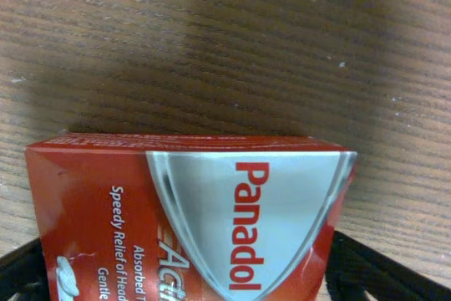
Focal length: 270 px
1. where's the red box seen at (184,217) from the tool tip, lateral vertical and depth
Right by 0.1 cm / up by 2.5 cm / back by 1.5 cm
